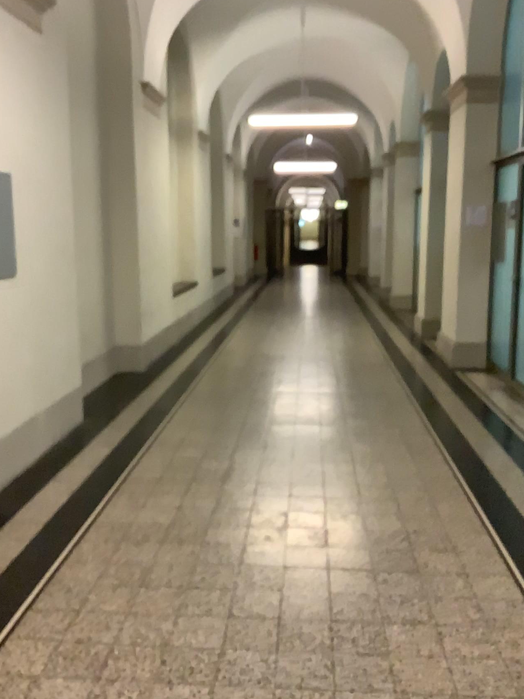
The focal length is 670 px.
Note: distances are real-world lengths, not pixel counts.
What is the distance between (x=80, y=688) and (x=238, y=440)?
2.57 m

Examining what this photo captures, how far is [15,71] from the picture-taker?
3.93 metres

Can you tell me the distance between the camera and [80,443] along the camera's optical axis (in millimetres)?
4692

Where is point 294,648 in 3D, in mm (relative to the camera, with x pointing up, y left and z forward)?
(-1091, -120, 2487)

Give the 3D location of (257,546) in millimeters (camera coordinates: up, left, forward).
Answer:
(-945, 22, 3259)

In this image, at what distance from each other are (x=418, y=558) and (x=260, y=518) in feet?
2.80

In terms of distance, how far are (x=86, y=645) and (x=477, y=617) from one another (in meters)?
1.50

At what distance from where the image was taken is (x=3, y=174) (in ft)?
12.3

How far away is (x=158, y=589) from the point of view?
2.87 m

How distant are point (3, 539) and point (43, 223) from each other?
209 cm

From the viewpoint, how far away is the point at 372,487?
13.0ft

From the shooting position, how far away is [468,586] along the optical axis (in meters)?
2.89

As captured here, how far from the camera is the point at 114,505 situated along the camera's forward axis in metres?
3.70

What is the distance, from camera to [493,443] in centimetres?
469

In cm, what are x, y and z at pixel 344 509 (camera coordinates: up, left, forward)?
(-87, -45, 368)

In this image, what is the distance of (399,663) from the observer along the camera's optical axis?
2.39 metres

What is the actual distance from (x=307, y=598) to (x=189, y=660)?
0.60m
